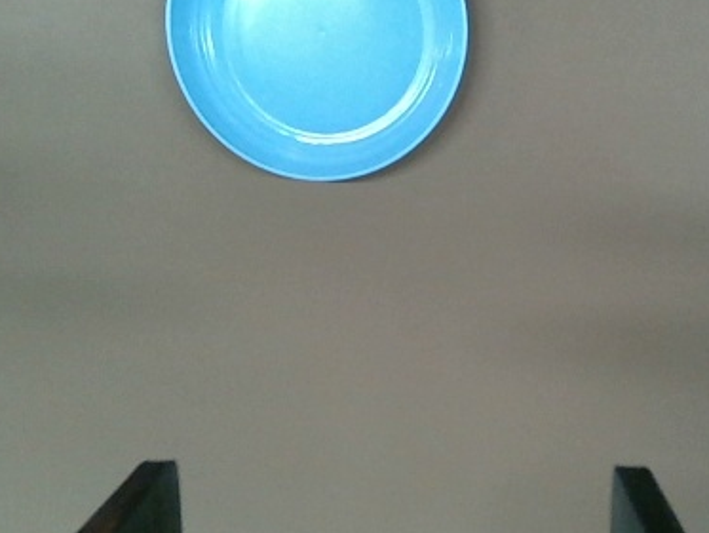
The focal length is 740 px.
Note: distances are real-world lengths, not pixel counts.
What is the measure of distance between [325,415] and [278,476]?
0.219 feet

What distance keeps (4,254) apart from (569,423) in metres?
0.443

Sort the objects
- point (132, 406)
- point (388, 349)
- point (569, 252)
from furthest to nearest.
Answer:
point (132, 406) → point (388, 349) → point (569, 252)

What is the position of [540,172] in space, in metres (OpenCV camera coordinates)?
(0.132, -0.066, 0.506)

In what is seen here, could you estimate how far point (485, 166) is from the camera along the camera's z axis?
51.0 cm

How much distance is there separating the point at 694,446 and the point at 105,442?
18.14 inches

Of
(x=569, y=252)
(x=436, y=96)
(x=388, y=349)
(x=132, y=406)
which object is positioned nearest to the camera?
(x=436, y=96)

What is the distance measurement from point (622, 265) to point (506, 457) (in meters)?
0.176

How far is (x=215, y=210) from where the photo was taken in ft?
1.804

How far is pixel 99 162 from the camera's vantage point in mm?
553

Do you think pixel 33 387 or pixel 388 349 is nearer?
pixel 388 349

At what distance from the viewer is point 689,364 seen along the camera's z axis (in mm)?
528

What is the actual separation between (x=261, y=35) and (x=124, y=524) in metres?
0.419

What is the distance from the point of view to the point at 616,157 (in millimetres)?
494

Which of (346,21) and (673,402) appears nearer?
(346,21)

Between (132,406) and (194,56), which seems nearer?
(194,56)

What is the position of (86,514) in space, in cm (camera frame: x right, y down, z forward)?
(-21.4, 20.0, 64.0)

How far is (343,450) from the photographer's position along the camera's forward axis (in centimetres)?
59.0

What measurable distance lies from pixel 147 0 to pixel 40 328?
0.261 meters

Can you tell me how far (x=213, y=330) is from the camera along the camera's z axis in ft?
1.892

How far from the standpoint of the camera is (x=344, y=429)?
0.584 metres

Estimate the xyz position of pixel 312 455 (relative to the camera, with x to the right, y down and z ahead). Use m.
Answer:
(-0.031, 0.147, 0.595)

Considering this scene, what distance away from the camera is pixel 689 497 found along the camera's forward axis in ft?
1.835
